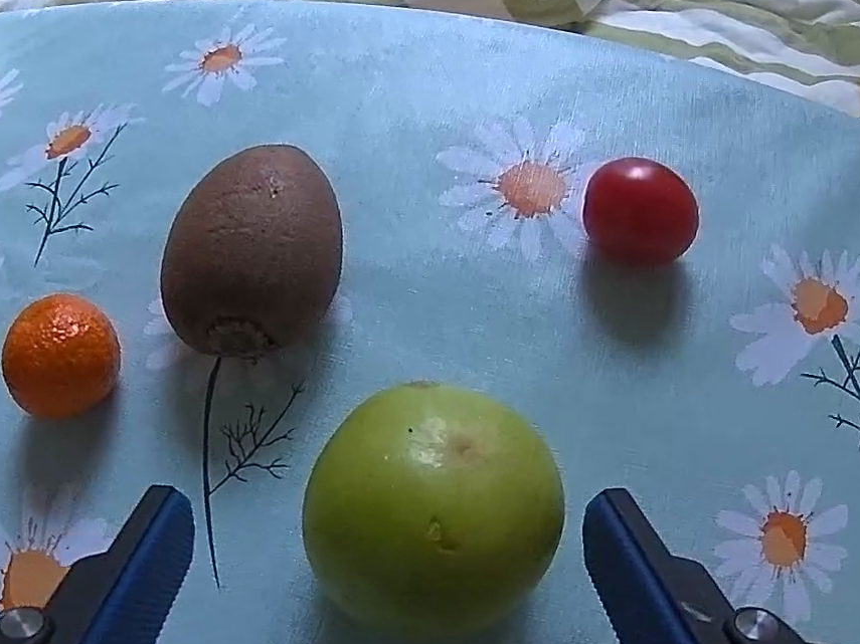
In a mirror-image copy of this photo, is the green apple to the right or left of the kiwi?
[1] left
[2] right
[1]
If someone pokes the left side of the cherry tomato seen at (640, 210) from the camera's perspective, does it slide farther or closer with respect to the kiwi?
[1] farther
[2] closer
[1]
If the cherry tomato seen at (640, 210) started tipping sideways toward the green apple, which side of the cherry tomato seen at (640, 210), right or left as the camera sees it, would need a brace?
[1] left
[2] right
[1]
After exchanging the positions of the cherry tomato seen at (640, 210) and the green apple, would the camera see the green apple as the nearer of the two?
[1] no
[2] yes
[1]
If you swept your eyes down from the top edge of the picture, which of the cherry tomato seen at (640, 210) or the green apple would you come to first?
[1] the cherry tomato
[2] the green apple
[1]
